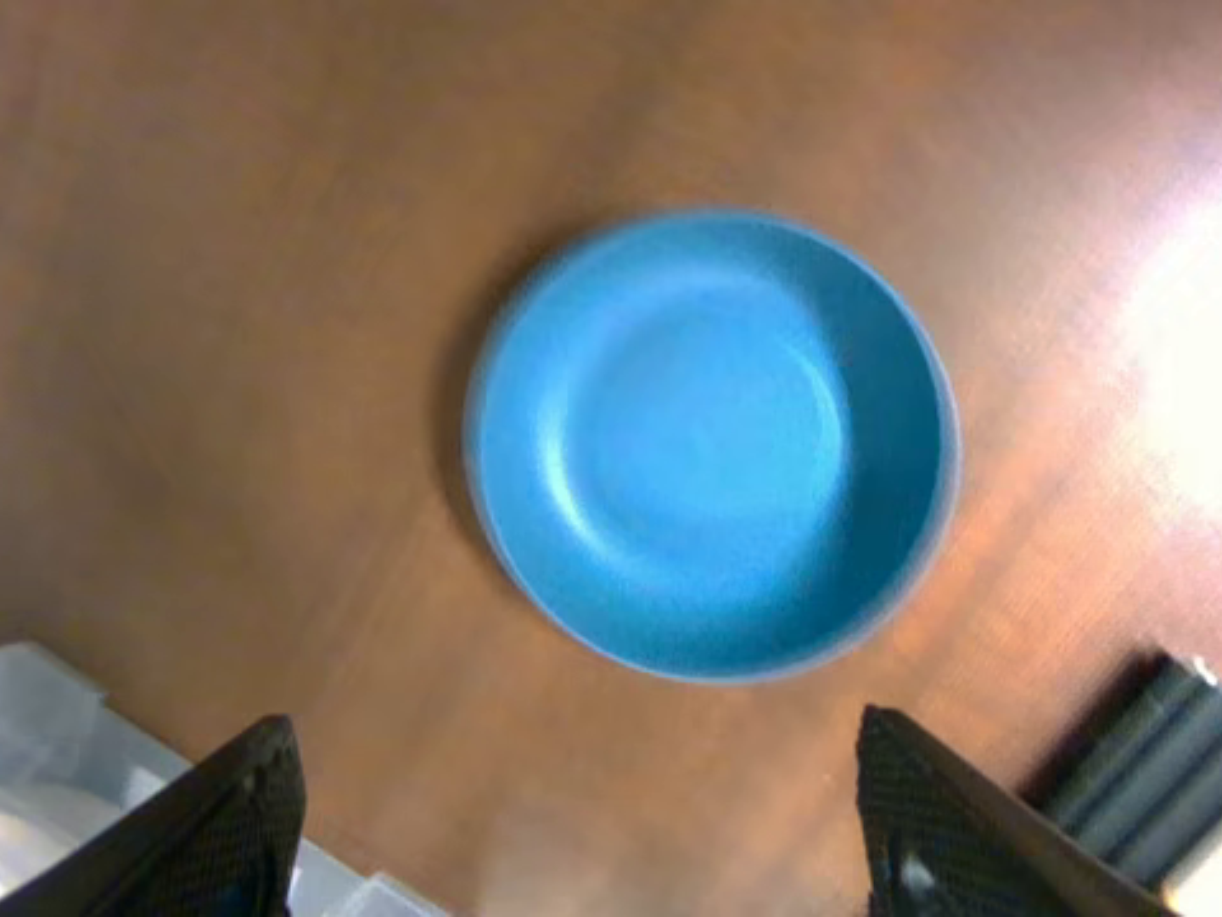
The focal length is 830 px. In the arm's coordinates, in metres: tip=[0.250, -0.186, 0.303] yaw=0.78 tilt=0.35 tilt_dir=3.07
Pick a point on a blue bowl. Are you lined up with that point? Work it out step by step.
Blue bowl: at (711, 424)
Going straight down, the gripper lands at: (719, 425)
Offset right in the image: about -0.004 m
Offset up in the image: about 0.001 m
Image right, in the arm's axes = (cos(yaw), sin(yaw)) = (cos(0.78), sin(0.78)) = (0.711, 0.703)
Image up, in the arm's axes = (-sin(yaw), cos(yaw)) = (-0.703, 0.711)
Move = offset right * image right + offset up * image up = -0.004 * (0.711, 0.703) + 0.001 * (-0.703, 0.711) = (-0.004, -0.002) m
New position = tip + move = (0.250, -0.186) + (-0.004, -0.002) = (0.246, -0.188) m
Length of the move = sqrt((-0.004)^2 + (-0.002)^2) = 0.004 m
Lined up (within 0.02 m)? 0.004 < 0.02, so yes
